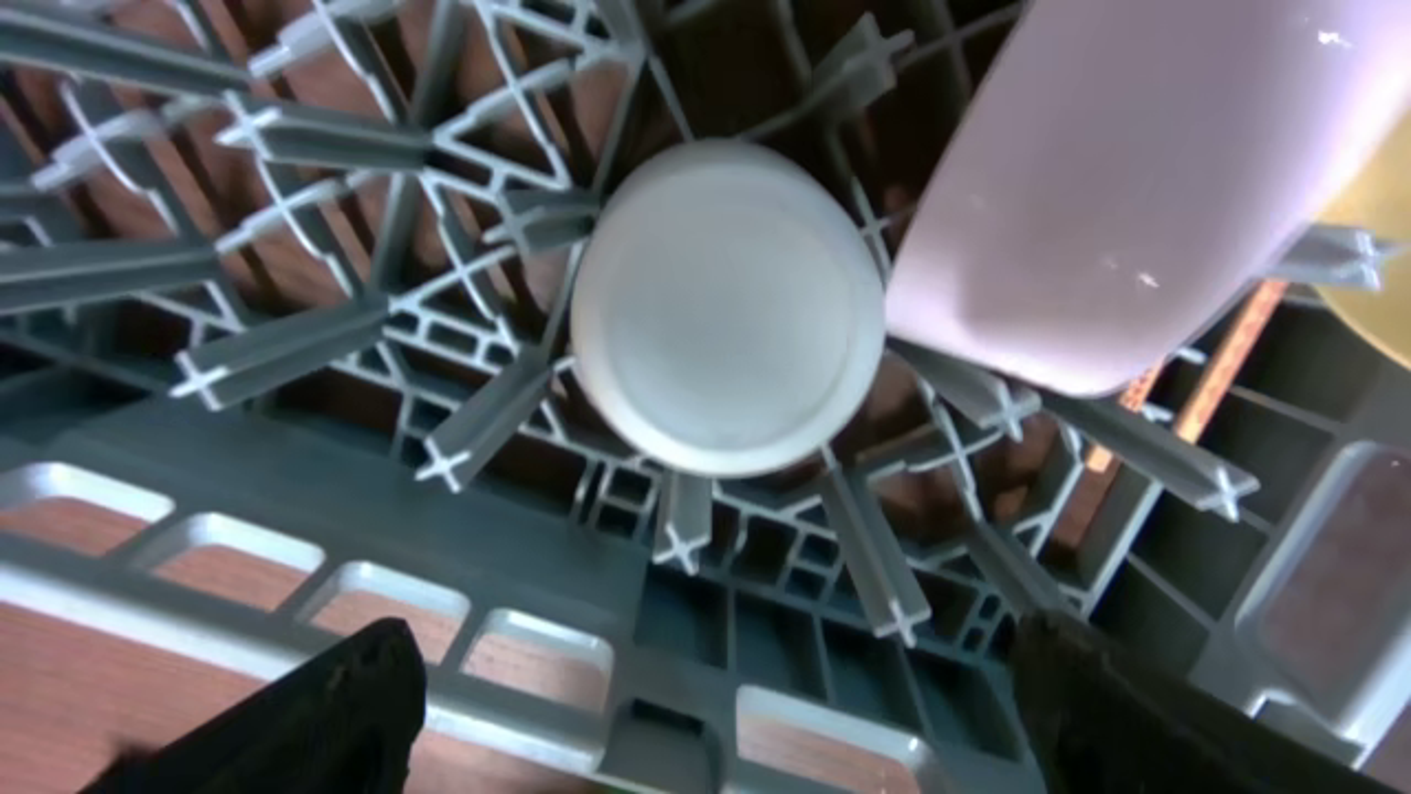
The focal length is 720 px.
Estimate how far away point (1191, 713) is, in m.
0.065
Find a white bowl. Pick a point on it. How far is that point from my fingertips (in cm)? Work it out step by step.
Where the fingertips would meet: at (703, 651), depth ≈ 9.5 cm
White bowl: at (728, 287), depth ≈ 12.5 cm
Forward = object depth - fingertip depth = 12.5 - 9.5 = 3.0 cm
Right of the fingertips ≈ 0.4 cm
Down from the fingertips ≈ -5.3 cm
Total distance = sqrt(forward^2 + right^2 + down^2) = sqrt(3.0^2 + 0.4^2 + (-5.3)^2) = 6.1 cm
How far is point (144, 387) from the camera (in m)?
0.229
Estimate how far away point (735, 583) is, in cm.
24.6
